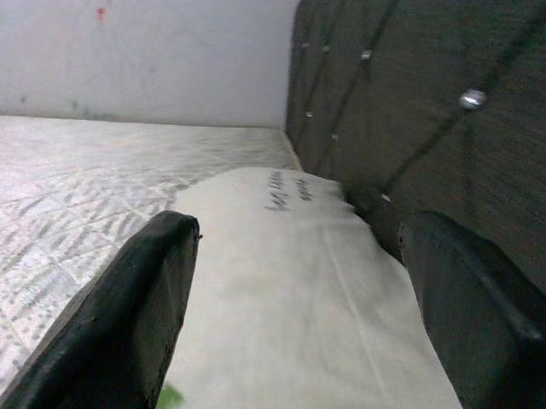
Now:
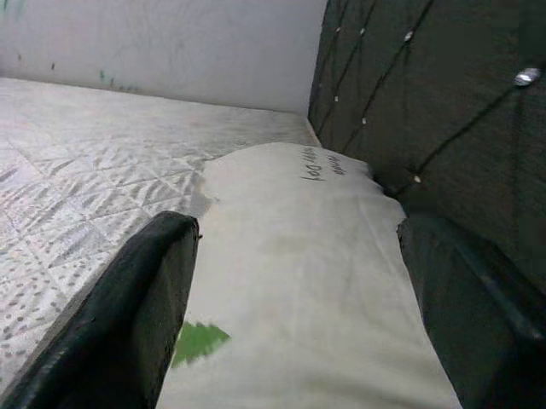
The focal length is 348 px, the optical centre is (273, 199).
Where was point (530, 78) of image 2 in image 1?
[477, 102]
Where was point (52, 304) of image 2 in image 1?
[14, 362]
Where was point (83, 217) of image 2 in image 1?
[51, 260]
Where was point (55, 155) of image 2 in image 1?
[23, 194]
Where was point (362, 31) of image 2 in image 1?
[325, 47]
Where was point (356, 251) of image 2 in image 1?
[316, 289]
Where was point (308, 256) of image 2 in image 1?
[267, 300]
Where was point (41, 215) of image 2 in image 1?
[6, 262]
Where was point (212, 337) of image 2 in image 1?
[166, 400]
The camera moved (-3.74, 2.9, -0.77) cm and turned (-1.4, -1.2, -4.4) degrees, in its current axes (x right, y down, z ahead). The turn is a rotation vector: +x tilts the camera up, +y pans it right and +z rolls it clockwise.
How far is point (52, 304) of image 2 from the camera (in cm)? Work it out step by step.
Match in image 1: (14, 362)
Lens distortion: small
Corrected for the turn = (14, 362) rotated by (1.4, 1.2, 4.4) degrees = (17, 330)
Parallax in x = 17 - 52 = -35 px
Pixels from centre = 17 - 273 = -256 px
Depth = (focal length × move right - pixels from centre × move ahead) / parallax = (348 × (-3.74) - (-256) × (-0.77)) / (-35) = (-1301.52 - 197.12) / (-35) = -1498.64 / (-35) = 42.8 cm
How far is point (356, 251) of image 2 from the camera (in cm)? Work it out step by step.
Match in image 1: (316, 289)
Lens distortion: small
Corrected for the turn = (316, 289) rotated by (1.4, 1.2, 4.4) degrees = (316, 284)
Parallax in x = 316 - 356 = -40 px
Pixels from centre = 316 - 273 = 43 px
Depth = (focal length × move right - pixels from centre × move ahead) / parallax = (348 × (-3.74) - 43 × (-0.77)) / (-40) = (-1301.52 - (-33.11)) / (-40) = -1268.41 / (-40) = 31.7 cm
